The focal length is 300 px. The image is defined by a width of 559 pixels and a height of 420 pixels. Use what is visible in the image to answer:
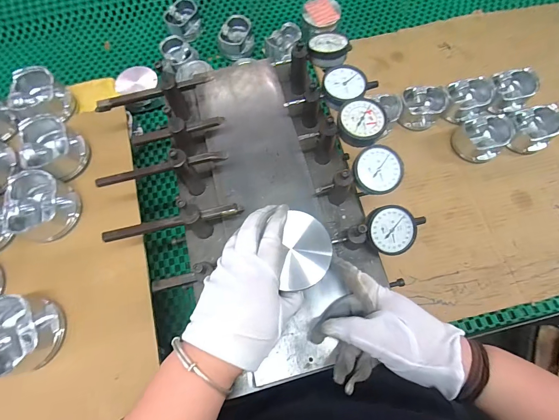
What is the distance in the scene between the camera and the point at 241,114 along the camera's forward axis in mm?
424

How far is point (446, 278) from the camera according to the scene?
47.7 cm

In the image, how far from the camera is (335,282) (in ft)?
1.098

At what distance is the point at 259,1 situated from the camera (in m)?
0.729

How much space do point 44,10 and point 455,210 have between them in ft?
3.145

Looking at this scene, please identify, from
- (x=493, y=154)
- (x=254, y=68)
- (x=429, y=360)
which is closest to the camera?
(x=429, y=360)

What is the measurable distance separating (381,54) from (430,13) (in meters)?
0.201

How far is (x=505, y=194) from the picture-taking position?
0.538m

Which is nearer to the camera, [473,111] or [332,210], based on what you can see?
[332,210]

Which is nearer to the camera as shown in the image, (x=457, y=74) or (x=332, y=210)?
(x=332, y=210)

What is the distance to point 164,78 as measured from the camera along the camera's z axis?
65.0cm

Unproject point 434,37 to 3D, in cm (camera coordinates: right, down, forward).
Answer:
(33.7, -37.4, 65.4)

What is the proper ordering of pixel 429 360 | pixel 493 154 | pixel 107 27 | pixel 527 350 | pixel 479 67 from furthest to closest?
pixel 527 350 → pixel 107 27 → pixel 479 67 → pixel 493 154 → pixel 429 360

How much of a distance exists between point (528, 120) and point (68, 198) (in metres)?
0.770

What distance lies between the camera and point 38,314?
34.0cm

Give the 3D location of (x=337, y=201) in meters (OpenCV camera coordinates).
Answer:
(0.072, -0.011, 0.377)

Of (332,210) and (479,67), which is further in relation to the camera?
(479,67)

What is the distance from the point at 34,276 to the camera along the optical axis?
37.9cm

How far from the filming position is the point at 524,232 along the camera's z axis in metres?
0.498

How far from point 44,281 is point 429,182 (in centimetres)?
60.5

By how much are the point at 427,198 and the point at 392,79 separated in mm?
282

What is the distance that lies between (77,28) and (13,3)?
0.409 feet

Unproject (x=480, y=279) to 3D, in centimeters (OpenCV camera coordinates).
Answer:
(31.7, 11.0, 47.5)
